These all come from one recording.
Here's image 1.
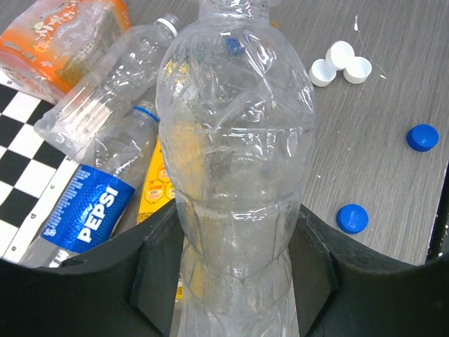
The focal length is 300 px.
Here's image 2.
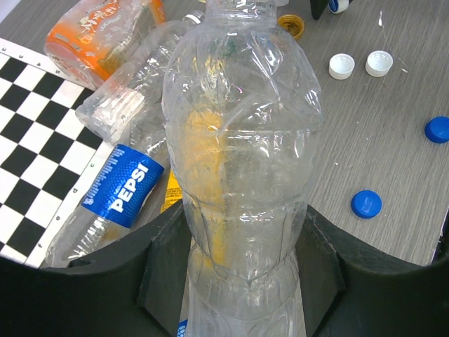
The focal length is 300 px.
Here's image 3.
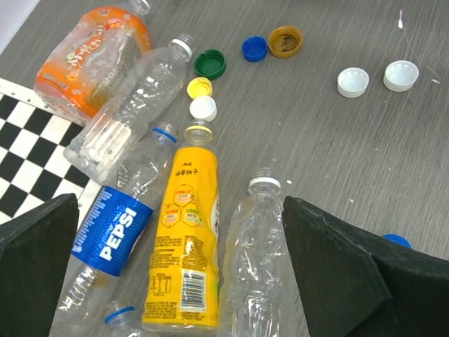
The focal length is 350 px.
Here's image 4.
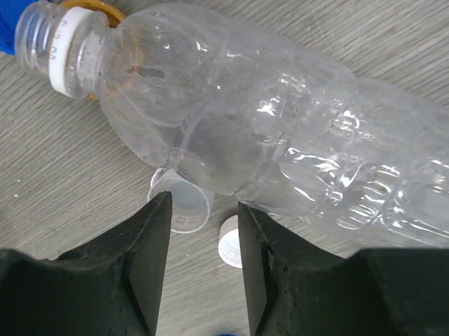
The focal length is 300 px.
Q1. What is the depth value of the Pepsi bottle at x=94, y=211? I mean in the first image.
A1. Estimated at 287 millimeters.

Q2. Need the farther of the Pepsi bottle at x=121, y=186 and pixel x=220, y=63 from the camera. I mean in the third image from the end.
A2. It's the Pepsi bottle at x=121, y=186.

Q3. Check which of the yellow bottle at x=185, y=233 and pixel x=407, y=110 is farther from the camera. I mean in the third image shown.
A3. Pixel x=407, y=110, it's more distant.

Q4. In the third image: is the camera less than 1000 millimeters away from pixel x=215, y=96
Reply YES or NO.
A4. YES

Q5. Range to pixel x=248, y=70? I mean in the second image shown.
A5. Approximately 92 millimeters.

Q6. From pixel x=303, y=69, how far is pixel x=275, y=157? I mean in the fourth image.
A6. approx 41 millimeters

